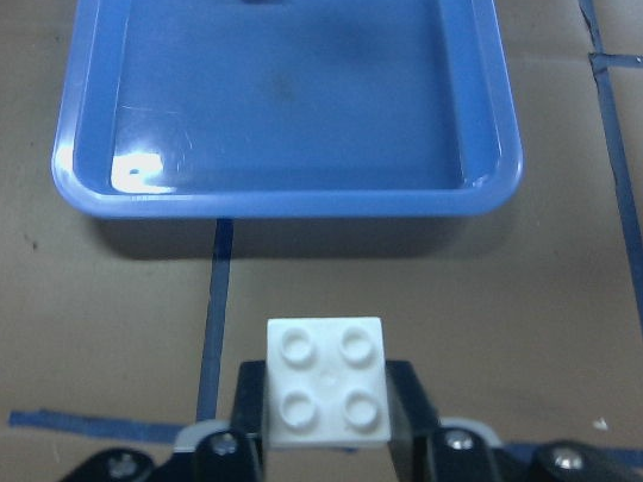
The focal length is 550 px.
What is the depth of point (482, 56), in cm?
32.9
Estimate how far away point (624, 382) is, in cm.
28.9
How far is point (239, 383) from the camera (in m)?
0.144
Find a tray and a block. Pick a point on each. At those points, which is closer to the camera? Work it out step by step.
Tray: pixel (349, 94), depth ≈ 36.0 cm
Block: pixel (325, 363), depth ≈ 15.0 cm
Compare the depths: 15.0 < 36.0
Closer to the camera: block
